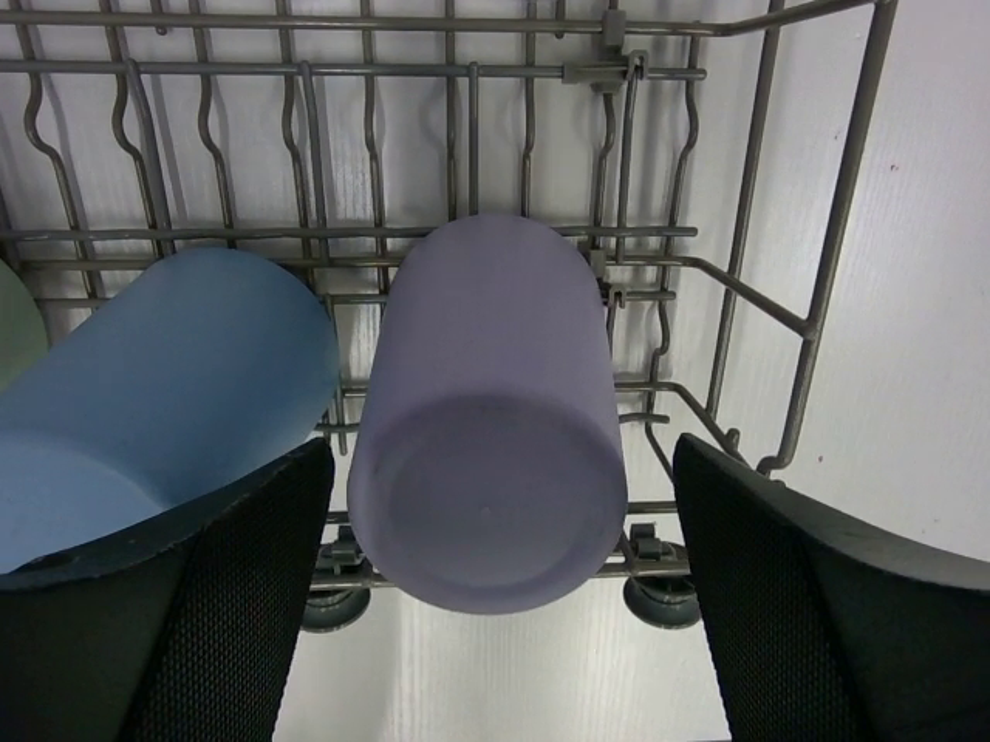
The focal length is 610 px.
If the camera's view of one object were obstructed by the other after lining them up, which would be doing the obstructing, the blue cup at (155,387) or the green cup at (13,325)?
The blue cup.
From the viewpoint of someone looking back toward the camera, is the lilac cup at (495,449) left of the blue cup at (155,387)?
Yes.
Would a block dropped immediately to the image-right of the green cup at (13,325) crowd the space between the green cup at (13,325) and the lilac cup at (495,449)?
Yes.
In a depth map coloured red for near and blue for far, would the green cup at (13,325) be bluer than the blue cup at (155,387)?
Yes.
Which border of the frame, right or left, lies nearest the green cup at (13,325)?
Left.
